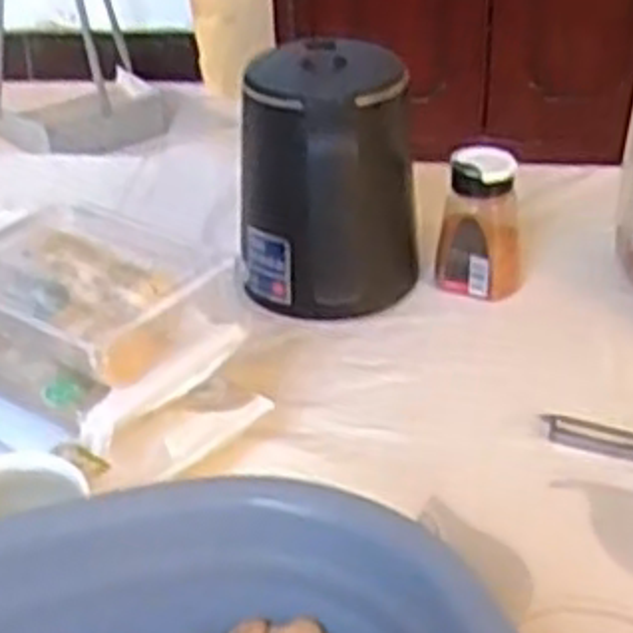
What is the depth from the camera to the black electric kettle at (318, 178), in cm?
83.4
